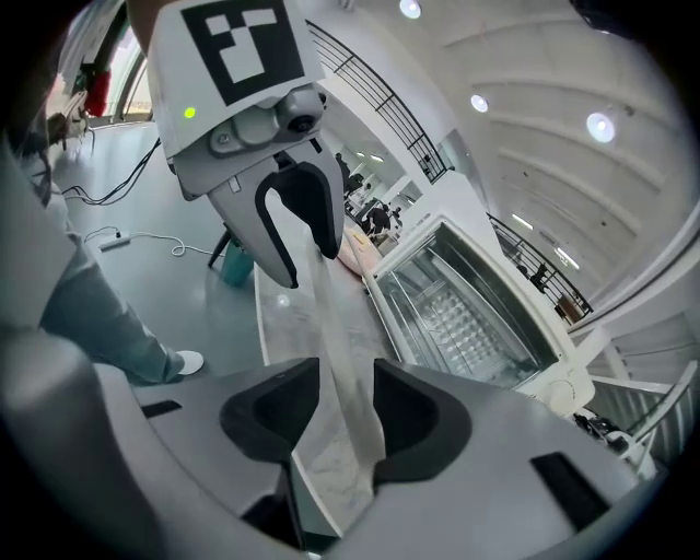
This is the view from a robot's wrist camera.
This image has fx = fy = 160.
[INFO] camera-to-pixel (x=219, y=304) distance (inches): 31
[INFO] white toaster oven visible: Yes
